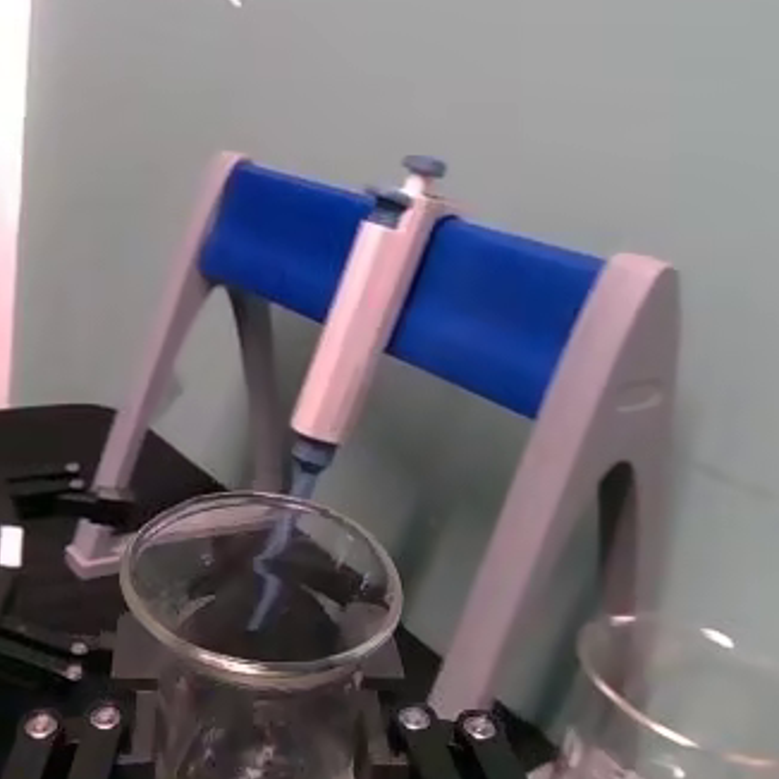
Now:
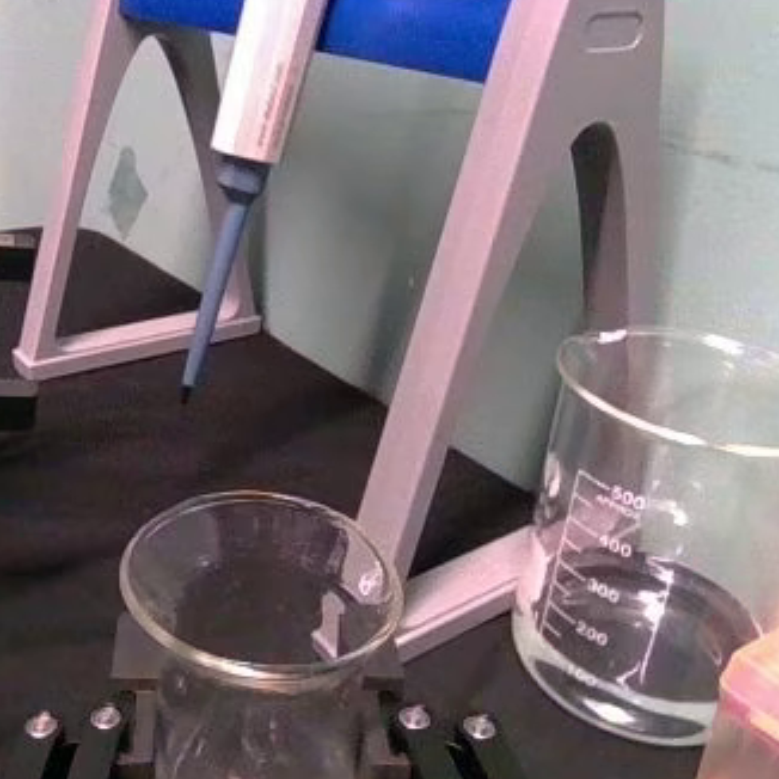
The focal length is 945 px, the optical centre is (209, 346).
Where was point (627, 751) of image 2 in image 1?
out of view
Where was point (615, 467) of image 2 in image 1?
[629, 753]
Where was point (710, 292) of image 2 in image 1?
[702, 582]
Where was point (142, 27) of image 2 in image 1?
[214, 280]
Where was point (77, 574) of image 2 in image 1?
out of view
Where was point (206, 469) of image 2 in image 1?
hidden
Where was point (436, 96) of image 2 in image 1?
hidden
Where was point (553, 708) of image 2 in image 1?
out of view
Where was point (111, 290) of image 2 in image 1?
[145, 481]
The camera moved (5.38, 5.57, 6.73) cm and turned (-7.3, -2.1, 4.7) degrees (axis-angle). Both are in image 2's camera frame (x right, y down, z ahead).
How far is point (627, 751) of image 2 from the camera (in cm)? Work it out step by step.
Match in image 1: out of view, so can't triangulate
Estimated depth ≈ 31.3 cm
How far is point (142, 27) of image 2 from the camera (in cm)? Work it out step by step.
Match in image 1: (214, 280)
Lens distortion: small
Corrected for the turn = (214, 280) rotated by (7.3, 2.1, -4.7) degrees = (239, 156)
Disparity in y = 156 − 27 = 129 px
Pixels from centre = 156 − 346 = -190 px
Depth = (focal length × move down − pixels from centre × move ahead) ÷ disparity = (945 × 5.57 − (-190) × 6.73) ÷ 129 = (5263.65 − (-1278.7)) ÷ 129 = 6542.35 ÷ 129 = 50.7 cm
